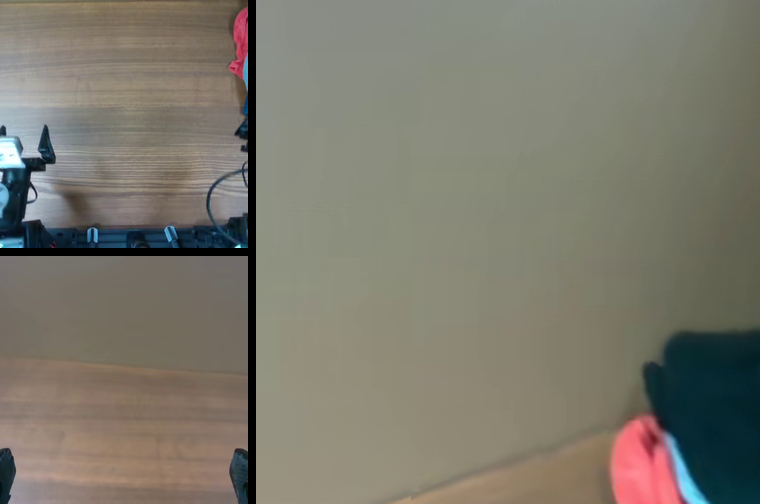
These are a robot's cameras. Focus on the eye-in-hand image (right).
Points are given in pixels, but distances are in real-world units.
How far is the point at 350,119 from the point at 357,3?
0.301 ft

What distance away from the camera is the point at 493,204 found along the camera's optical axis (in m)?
0.583

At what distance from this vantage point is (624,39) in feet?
1.828

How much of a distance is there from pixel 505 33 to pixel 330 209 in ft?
0.681

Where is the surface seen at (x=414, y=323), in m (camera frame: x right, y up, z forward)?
(-0.084, -0.064, 0.603)

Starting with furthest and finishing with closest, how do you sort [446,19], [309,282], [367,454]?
1. [367,454]
2. [309,282]
3. [446,19]

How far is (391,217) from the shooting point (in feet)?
1.881

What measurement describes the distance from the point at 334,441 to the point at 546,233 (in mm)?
275

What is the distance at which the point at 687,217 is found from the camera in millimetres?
612

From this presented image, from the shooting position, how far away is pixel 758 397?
20.46 inches

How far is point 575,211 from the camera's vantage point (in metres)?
0.594

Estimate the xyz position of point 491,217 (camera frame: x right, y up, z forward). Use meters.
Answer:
(-0.014, 0.031, 0.585)

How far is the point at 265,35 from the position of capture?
0.519 m

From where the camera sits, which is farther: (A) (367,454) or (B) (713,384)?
(A) (367,454)

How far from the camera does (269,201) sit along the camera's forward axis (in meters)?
0.556

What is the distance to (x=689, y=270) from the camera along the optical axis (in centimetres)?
62.7

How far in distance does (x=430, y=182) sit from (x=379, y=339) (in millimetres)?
151

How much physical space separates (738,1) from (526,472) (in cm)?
46.9

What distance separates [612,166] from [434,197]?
0.523ft

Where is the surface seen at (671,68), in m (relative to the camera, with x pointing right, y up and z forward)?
(0.144, 0.161, 0.570)

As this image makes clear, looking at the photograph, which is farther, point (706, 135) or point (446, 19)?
point (706, 135)

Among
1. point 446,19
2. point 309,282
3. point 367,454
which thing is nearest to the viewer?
point 446,19

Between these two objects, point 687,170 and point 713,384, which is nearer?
point 713,384
